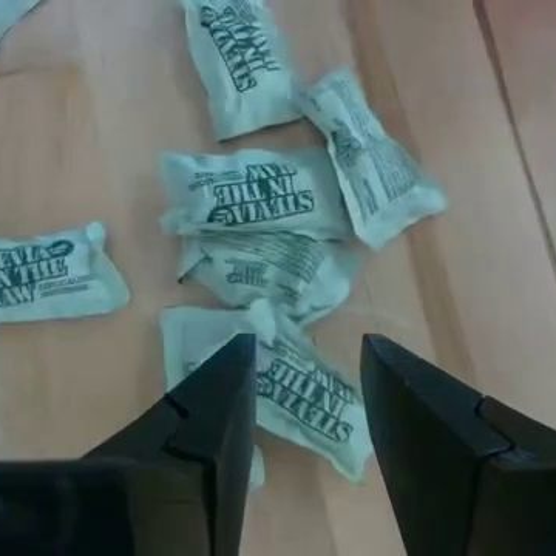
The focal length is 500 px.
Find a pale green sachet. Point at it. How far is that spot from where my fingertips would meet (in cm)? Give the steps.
Where the fingertips would meet: at (319, 362), depth: about 10.9 cm
Pale green sachet: at (13, 280), depth: about 14.8 cm
Ahead = object depth - fingertip depth = 14.8 - 10.9 = 3.9 cm
Right of the fingertips: about -8.7 cm
Down from the fingertips: about -1.7 cm
Straight-line distance = sqrt(ahead^2 + right^2 + down^2) = sqrt(3.9^2 + (-8.7)^2 + (-1.7)^2) = 9.7 cm
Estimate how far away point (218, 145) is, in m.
0.161
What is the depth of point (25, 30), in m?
0.166
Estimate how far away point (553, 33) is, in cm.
16.6
